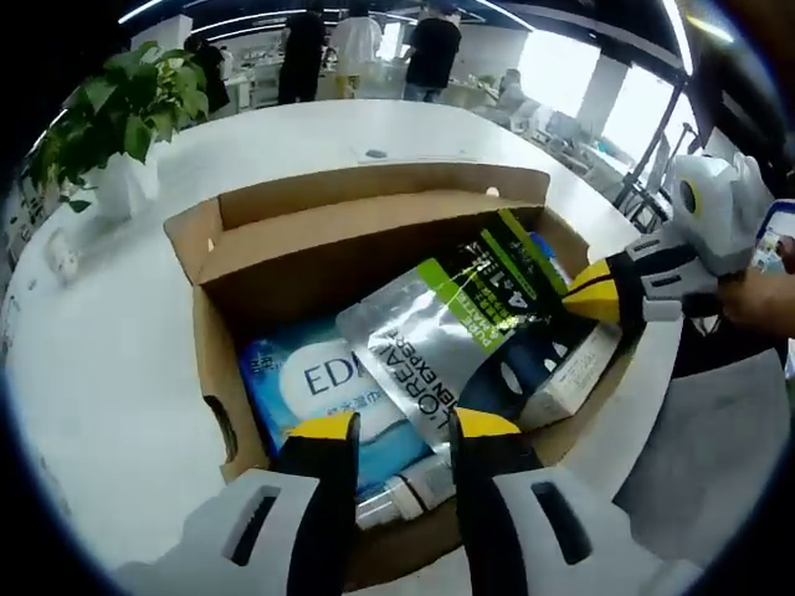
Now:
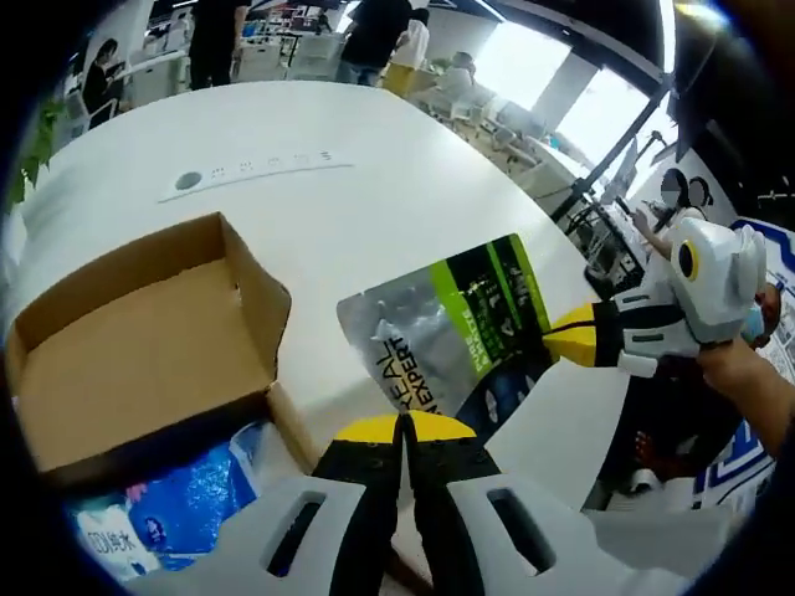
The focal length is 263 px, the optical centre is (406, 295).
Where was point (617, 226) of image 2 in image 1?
[661, 206]
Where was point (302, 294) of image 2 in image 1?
hidden
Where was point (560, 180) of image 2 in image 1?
[613, 182]
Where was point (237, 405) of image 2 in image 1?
[537, 211]
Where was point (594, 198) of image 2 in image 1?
[641, 186]
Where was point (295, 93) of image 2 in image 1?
[403, 109]
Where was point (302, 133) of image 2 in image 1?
[436, 137]
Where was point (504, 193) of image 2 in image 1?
[577, 184]
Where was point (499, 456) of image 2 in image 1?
hidden
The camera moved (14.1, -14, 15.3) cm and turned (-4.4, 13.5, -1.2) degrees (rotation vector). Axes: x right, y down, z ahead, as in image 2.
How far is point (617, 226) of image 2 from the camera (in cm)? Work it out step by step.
In image 1: (661, 206)
Lens distortion: too large to triangulate
Depth by eye ≈ 53.3 cm
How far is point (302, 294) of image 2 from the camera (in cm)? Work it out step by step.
In image 1: hidden, so can't triangulate
Depth by eye ≈ 21.7 cm
